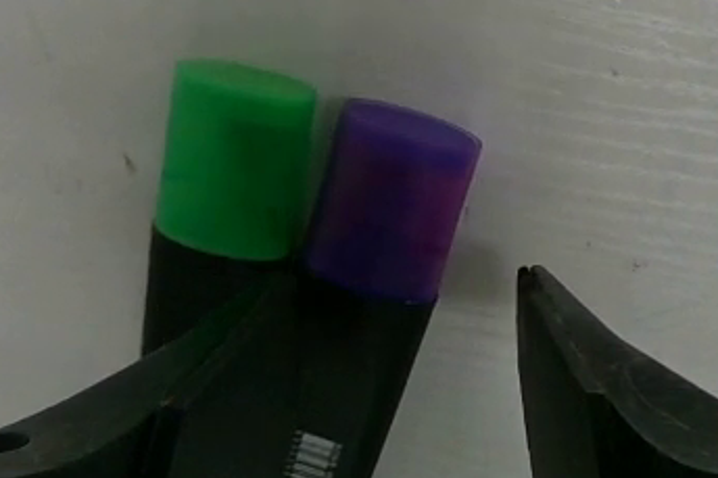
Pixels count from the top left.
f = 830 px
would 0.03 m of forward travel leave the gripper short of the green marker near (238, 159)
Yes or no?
No
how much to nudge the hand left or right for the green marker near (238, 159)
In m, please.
Roughly 0.030 m left for the green marker near (238, 159).
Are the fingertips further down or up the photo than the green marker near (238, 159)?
The fingertips are further down in the photo.
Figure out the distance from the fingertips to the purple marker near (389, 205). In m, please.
Around 0.015 m, I'd say.
